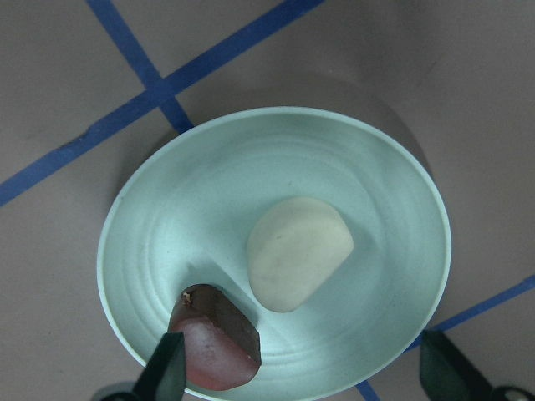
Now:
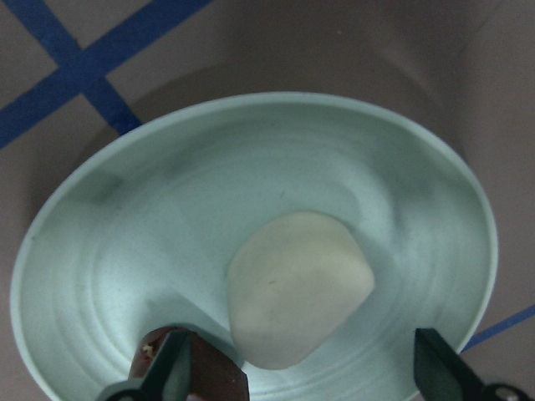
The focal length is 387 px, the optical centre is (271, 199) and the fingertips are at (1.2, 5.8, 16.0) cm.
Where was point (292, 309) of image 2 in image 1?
[293, 259]
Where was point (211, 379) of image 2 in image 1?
[232, 323]
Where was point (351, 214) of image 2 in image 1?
[341, 202]
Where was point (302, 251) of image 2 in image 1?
[301, 217]
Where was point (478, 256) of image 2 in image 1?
[436, 236]
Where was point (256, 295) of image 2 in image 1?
[267, 247]
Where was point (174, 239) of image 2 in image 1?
[210, 214]
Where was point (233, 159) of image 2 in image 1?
[256, 156]
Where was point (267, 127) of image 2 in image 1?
[280, 132]
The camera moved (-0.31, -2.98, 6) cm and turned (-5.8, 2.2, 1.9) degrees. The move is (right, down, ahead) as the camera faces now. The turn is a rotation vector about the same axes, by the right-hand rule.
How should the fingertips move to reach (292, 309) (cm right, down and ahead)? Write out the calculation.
Same point in image 1: (293, 259)
Lens distortion: small
Corrected for the turn = (293, 259) rotated by (5.8, -2.2, -1.9) degrees = (279, 219)
Parallax in y = 219 - 309 = -90 px
Pixels from centre = 219 - 199 = 20 px
Depth = (focal length × move down - pixels from centre × move ahead) / parallax = (387 × (-2.98) - 20 × 6) / (-90) = (-1153.26 - 120) / (-90) = -1273.26 / (-90) = 14.1 cm
Right of the camera = (x - centre x) × depth / focal length = (292 - 271) × 14.1 / 387 = 0.8 cm
Down from the camera = (y - centre y) × depth / focal length = (309 - 199) × 14.1 / 387 = 4.0 cm
From the fingertips = (right, down, depth) - fingertips = (0.8, 4.0, 14.1) - (1.2, 5.8, 16.0) = (-0.4, -1.8, -1.9) cm
Between the fingers? no
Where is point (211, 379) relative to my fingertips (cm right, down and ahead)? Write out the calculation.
Same point in image 1: (232, 323)
Lens distortion: small
Corrected for the turn = (232, 323) rotated by (5.8, -2.2, -1.9) degrees = (222, 283)
Parallax in y = 283 - 379 = -96 px
Pixels from centre = 283 - 199 = 84 px
Depth = (focal length × move down - pixels from centre × move ahead) / parallax = (387 × (-2.98) - 84 × 6) / (-96) = (-1153.26 - 504) / (-96) = -1657.26 / (-96) = 17.3 cm
Right of the camera = (x - centre x) × depth / focal length = (211 - 271) × 17.3 / 387 = -2.7 cm
Down from the camera = (y - centre y) × depth / focal length = (379 - 199) × 17.3 / 387 = 8.0 cm
From the fingertips = (right, down, depth) - fingertips = (-2.7, 8.0, 17.3) - (1.2, 5.8, 16.0) = (-3.9, 2.2, 1.3) cm
Between the fingers? no
